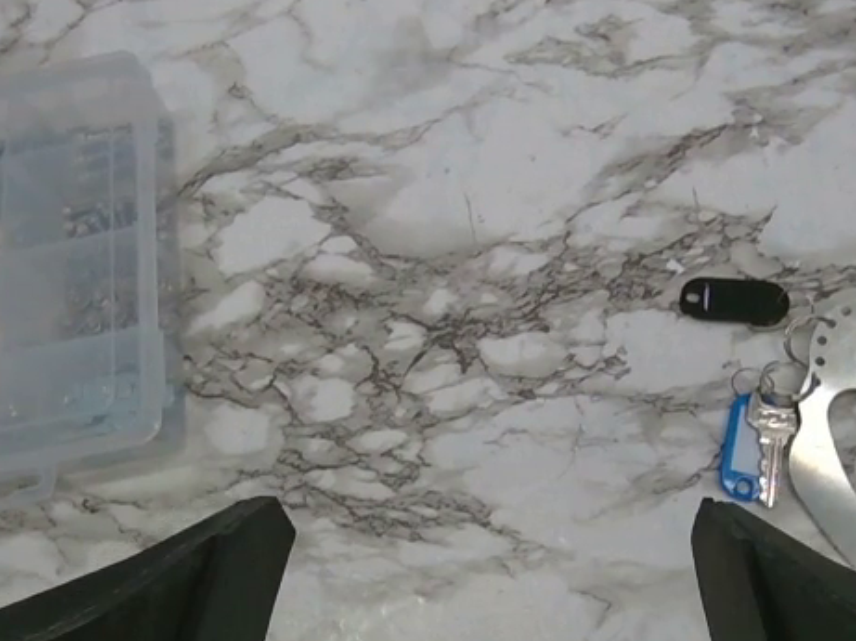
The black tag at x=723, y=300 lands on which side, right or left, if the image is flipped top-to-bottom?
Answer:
right
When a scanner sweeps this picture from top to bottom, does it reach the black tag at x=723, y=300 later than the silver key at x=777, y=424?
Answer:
no
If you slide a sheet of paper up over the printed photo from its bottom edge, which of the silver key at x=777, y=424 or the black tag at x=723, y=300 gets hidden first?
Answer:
the silver key
